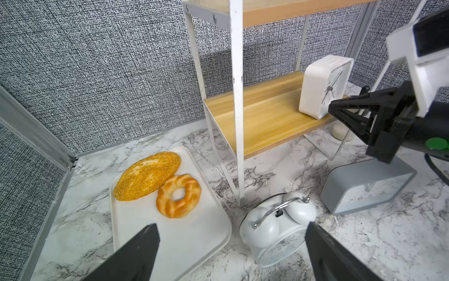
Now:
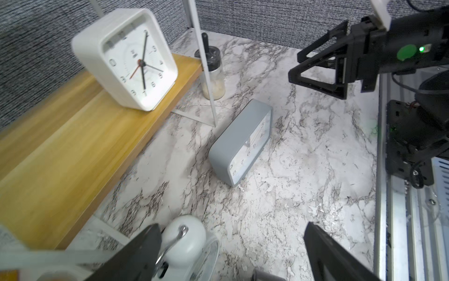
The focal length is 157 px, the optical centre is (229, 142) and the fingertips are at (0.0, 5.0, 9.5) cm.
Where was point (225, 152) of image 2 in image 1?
[344, 180]
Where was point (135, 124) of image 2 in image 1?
[299, 121]
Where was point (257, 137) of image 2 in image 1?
[377, 190]
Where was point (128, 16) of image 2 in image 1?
[342, 61]
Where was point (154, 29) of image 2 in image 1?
[346, 71]
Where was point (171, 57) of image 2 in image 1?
[344, 92]
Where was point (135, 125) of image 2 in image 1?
[299, 122]
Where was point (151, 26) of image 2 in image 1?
[346, 69]
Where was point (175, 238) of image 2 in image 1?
[301, 199]
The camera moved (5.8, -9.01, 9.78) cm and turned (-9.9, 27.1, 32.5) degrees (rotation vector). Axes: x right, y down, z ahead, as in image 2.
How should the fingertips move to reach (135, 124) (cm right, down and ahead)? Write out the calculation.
In image 1: (299, 121)
Lens distortion: small
With the camera's turn undone = (299, 121) rotated by (9.9, -27.1, -32.5) degrees = (197, 82)
Shift in x = 197 - 135 = 62 px
Pixels from centre = 197 - 229 = -32 px
Depth = (focal length * move right - pixels from centre * move ahead) / shift = (157 * 5.8 - (-32) * 9.78) / 62 = (910.6 - (-312.96)) / 62 = 1223.56 / 62 = 19.7 cm
Right of the camera = (x - centre x) * depth / focal length = (135 - 229) * 19.7 / 157 = -11.8 cm
Down from the camera = (y - centre y) * depth / focal length = (124 - 142) * 19.7 / 157 = -2.3 cm
Offset = (right, down, depth) - fingertips = (-11.8, -2.3, 19.7) - (0.0, 5.0, 9.5) = (-11.8, -7.3, 10.2) cm
Between the fingers? no
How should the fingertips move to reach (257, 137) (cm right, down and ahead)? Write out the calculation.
In image 1: (377, 190)
Lens distortion: small, but non-square pixels can throw off triangulation
Estimated depth ≈ 29.0 cm
Right of the camera = (x - centre x) * depth / focal length = (257 - 229) * 29.0 / 157 = 5.2 cm
Down from the camera = (y - centre y) * depth / focal length = (137 - 142) * 29.0 / 157 = -0.9 cm
Offset = (right, down, depth) - fingertips = (5.2, -0.9, 29.0) - (0.0, 5.0, 9.5) = (5.2, -5.9, 19.5) cm
Between the fingers? no
